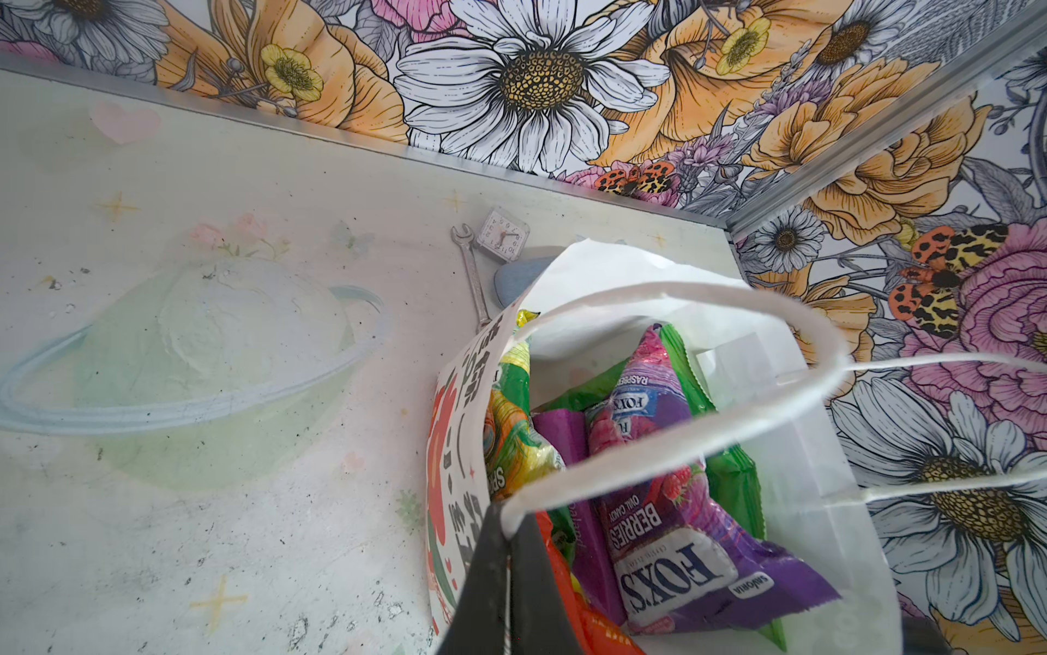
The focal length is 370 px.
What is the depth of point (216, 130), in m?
0.395
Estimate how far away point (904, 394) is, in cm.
57.8
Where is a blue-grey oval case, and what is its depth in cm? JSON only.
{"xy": [516, 278], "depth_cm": 44.5}
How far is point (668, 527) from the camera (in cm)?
19.6
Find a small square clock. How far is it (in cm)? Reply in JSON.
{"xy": [502, 236], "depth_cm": 47.4}
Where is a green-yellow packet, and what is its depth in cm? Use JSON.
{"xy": [510, 447], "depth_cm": 20.3}
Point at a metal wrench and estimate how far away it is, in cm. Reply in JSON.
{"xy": [473, 272], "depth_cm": 45.9}
